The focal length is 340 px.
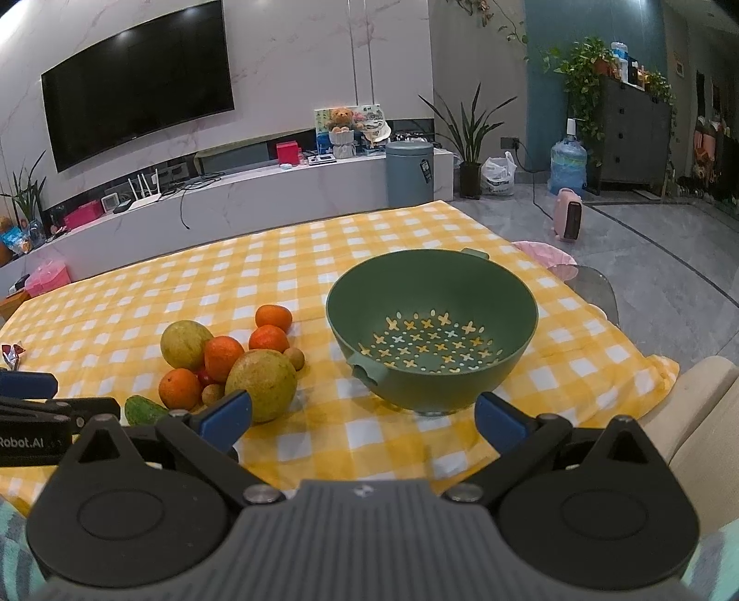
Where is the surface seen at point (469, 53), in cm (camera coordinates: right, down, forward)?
(67.9, -167.7, 171.9)

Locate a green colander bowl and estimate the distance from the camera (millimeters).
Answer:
(508, 319), 333 millimeters

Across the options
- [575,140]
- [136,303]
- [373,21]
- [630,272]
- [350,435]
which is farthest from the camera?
[575,140]

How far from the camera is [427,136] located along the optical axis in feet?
6.614

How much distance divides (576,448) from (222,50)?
2.083 meters

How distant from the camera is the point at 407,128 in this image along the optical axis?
6.419ft

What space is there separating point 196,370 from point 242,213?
5.269 ft

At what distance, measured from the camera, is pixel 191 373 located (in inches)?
12.76

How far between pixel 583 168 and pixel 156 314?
8.462 feet

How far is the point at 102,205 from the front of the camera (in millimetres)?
1670

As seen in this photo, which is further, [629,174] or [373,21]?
[629,174]

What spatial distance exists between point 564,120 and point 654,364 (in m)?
2.616

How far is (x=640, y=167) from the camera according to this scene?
6.878 ft

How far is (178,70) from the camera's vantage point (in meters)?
1.331

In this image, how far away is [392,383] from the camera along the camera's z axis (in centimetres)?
25.0

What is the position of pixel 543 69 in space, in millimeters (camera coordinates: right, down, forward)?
(1306, -1767, 1815)

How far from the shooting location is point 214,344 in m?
0.314

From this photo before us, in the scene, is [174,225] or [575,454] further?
[174,225]
